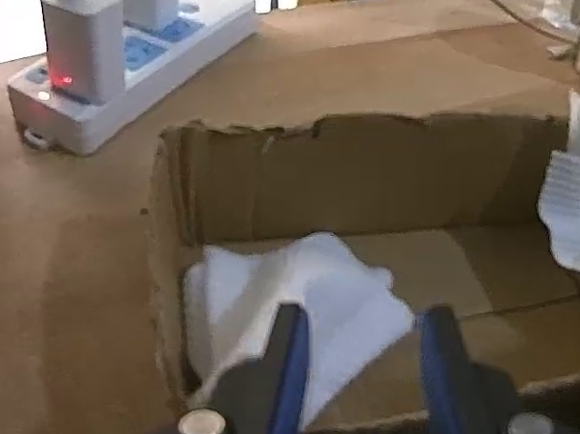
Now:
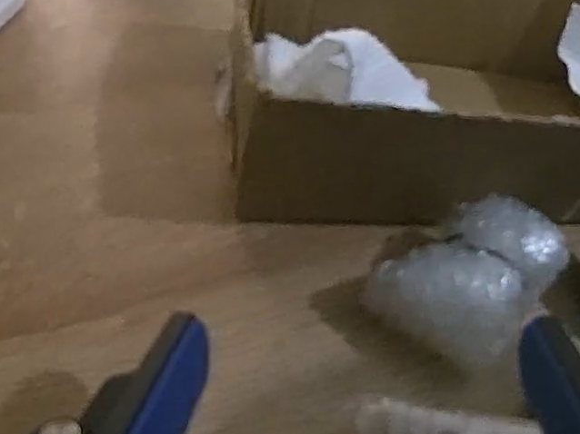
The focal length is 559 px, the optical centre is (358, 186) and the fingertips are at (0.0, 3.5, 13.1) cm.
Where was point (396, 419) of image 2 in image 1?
out of view
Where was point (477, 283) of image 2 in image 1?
out of view
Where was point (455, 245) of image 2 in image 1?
out of view
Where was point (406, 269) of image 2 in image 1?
out of view
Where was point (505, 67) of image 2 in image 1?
[482, 219]
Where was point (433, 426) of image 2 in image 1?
out of view
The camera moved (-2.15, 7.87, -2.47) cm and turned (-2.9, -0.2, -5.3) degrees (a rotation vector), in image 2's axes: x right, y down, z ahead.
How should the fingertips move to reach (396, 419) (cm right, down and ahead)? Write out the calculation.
Same point in image 1: out of view, so can't triangulate
Estimated depth ≈ 13.9 cm
Right of the camera ≈ 1.0 cm
Down from the camera ≈ 6.2 cm
Offset = (right, down, depth) − fingertips = (1.0, 6.2, 13.9) − (0.0, 3.5, 13.1) = (1.0, 2.7, 0.8) cm
If I closed now, would that point be between the fingertips? no
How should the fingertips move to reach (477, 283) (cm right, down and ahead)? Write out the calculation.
Same point in image 1: out of view, so can't triangulate
Estimated depth ≈ 17.2 cm
Right of the camera ≈ 3.8 cm
Down from the camera ≈ 3.1 cm
Offset = (right, down, depth) − fingertips = (3.8, 3.1, 17.2) − (0.0, 3.5, 13.1) = (3.8, -0.4, 4.1) cm
If I closed now, would that point be between the fingertips? no
